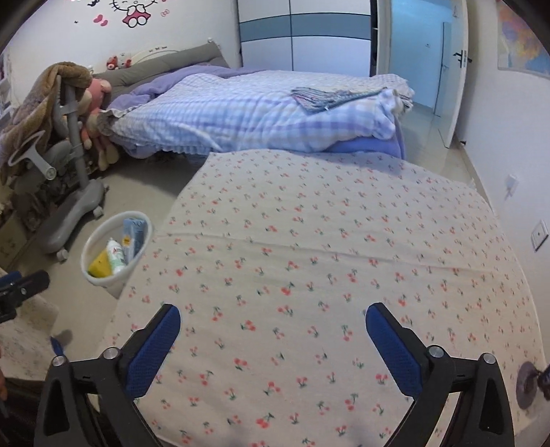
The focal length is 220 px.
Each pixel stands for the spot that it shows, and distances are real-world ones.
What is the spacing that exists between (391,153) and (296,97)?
0.296m

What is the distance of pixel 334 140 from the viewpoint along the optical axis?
0.474m

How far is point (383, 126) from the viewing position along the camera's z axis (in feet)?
1.348

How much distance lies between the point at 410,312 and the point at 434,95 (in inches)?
160.50

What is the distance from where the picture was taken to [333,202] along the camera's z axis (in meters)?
0.381

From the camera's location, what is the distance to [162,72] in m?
1.420

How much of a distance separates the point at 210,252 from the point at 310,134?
346mm

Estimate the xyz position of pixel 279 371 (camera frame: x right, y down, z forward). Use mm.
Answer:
(5, 148, 188)

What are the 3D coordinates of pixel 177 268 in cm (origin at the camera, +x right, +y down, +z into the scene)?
(-13.9, 6.3, 29.3)

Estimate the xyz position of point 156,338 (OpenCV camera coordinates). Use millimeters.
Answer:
(-50, 47, 75)

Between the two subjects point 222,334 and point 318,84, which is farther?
point 318,84

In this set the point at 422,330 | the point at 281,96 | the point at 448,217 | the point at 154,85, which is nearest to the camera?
the point at 422,330

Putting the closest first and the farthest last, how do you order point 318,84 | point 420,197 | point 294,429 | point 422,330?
point 294,429 < point 422,330 < point 420,197 < point 318,84

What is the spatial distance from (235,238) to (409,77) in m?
3.987

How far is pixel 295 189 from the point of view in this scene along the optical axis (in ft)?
1.357

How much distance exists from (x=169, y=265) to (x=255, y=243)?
0.134 m

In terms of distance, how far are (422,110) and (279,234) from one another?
3.784 m

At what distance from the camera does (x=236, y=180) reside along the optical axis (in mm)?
449

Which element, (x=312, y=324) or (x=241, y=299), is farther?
(x=241, y=299)

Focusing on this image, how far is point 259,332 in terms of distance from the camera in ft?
0.730

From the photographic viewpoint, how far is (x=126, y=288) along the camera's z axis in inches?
11.01

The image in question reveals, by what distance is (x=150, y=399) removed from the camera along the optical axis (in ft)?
0.509

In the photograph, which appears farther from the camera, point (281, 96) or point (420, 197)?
point (281, 96)
